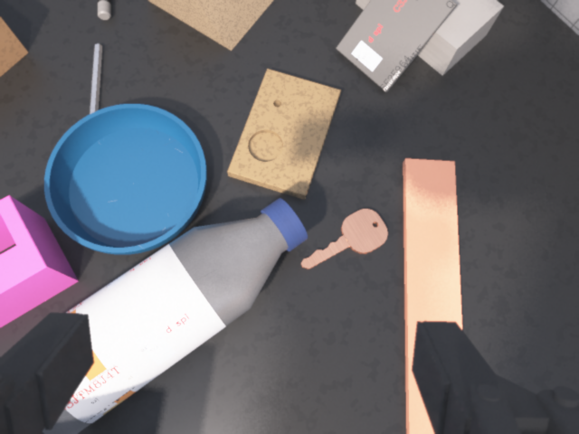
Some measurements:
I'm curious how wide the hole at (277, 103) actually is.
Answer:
~0.6 centimeters
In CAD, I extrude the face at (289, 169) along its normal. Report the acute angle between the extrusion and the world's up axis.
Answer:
~0 degrees
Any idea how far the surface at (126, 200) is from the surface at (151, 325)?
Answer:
~10.8 centimeters
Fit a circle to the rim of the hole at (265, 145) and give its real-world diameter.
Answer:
~2.4 centimeters
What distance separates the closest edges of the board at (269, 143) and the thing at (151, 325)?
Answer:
~2.0 centimeters
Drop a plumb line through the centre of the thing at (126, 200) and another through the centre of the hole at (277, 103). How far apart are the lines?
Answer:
~11.3 centimeters
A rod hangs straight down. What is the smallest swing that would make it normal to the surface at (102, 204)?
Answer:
~0 degrees
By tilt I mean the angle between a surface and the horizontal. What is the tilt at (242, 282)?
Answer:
~48 degrees
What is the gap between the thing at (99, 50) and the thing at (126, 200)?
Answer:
~1.2 centimeters
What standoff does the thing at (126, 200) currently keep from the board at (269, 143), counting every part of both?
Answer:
~1.4 centimeters
